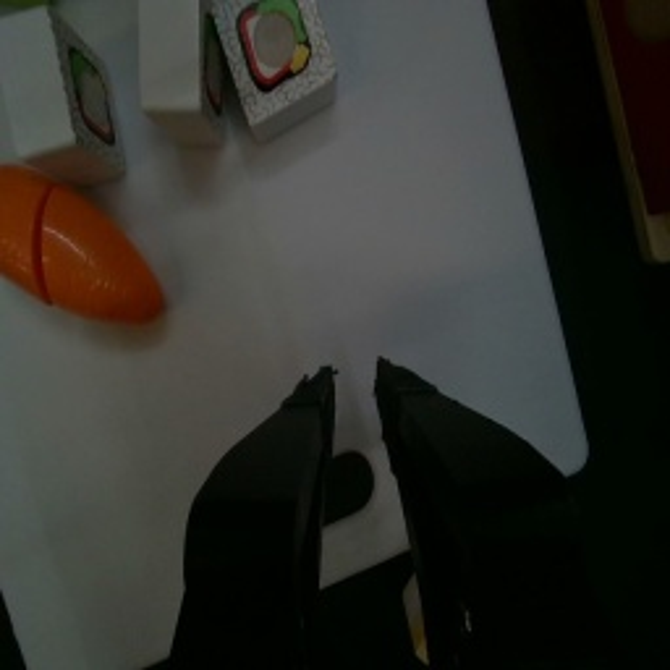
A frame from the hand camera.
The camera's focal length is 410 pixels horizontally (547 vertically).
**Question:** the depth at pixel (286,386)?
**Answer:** 7.3 inches

